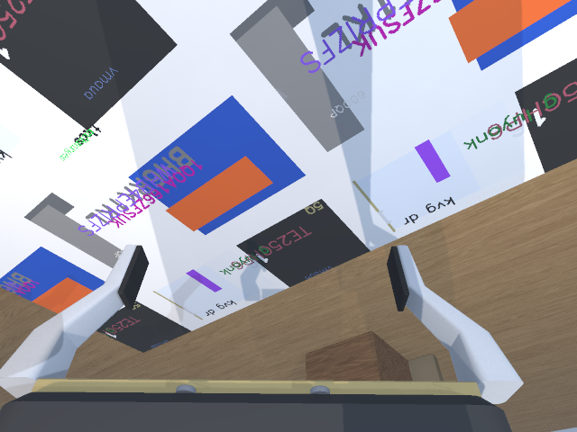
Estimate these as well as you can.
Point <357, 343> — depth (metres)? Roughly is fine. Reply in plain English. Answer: Point <357, 343> sits about 2.11 m away.
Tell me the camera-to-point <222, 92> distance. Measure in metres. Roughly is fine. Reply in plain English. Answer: 0.21 m.
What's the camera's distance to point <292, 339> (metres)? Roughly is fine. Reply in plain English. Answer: Roughly 2.18 m.
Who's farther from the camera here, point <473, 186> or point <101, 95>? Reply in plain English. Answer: Point <473, 186> sits farther back.
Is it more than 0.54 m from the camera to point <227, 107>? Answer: no
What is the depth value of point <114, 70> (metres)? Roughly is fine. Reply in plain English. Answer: Somewhere near 0.20 m.
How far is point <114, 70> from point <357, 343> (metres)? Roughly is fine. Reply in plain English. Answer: About 2.12 m, straight-line.
